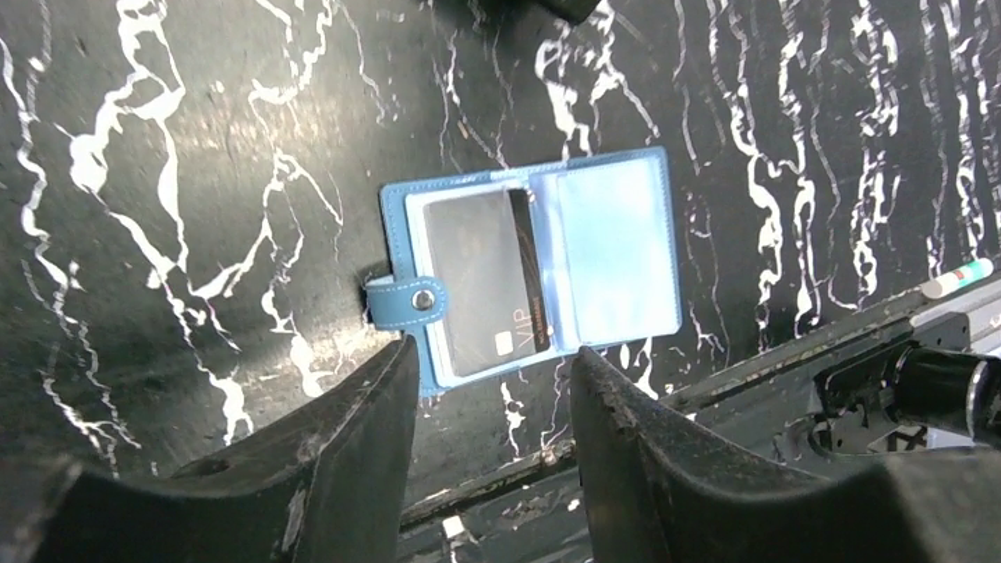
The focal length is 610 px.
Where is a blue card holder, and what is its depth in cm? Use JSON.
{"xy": [602, 215], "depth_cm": 31.0}
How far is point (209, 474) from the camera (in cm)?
6.9
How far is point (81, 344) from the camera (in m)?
0.23
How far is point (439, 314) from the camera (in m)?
0.27
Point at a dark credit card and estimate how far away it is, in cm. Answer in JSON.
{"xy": [483, 257], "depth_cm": 29.6}
